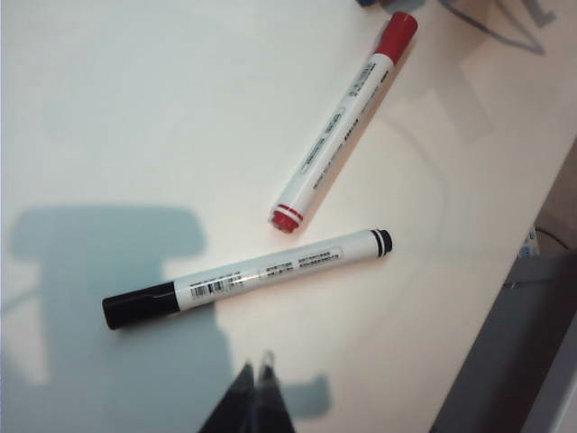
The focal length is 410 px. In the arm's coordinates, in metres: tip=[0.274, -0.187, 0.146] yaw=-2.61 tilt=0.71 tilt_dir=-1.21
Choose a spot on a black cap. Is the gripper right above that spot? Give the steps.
Black cap: at (127, 308)
Spot straight below the gripper: (242, 334)
Gap right in the picture ≈ -0.052 m
Gap up in the picture ≈ 0.012 m
Picture right, in the arm's axes = (cos(yaw), sin(yaw)) = (cos(-2.61), sin(-2.61)) = (-0.862, -0.507)
Picture up, in the arm's axes = (-sin(yaw), cos(yaw)) = (0.507, -0.862)
Move = gap right × picture right + gap up × picture up = -0.052 × (-0.862, -0.507) + 0.012 × (0.507, -0.862) = (0.051, 0.016) m
Goal = tip + move = (0.274, -0.187) + (0.051, 0.016) = (0.325, -0.171) m
Distance to move = √(0.051² + 0.016²) = 0.053 m
Lined up (within 0.02 m)? 0.053 ≥ 0.02, so no
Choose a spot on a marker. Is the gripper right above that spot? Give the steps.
Marker: at (289, 211)
Spot straight below the gripper: (242, 334)
Gap right in the picture ≈ 0.020 m
Gap up in the picture ≈ 0.061 m
Picture right, in the arm's axes = (cos(yaw), sin(yaw)) = (cos(-2.61), sin(-2.61)) = (-0.862, -0.507)
Picture up, in the arm's axes = (-sin(yaw), cos(yaw)) = (0.507, -0.862)
Move = gap right × picture right + gap up × picture up = 0.020 × (-0.862, -0.507) + 0.061 × (0.507, -0.862) = (0.014, -0.063) m
Goal = tip + move = (0.274, -0.187) + (0.014, -0.063) = (0.288, -0.250) m
Distance to move = √(0.014² + (-0.063)²) = 0.065 m
Lined up (within 0.02 m)? 0.065 ≥ 0.02, so no
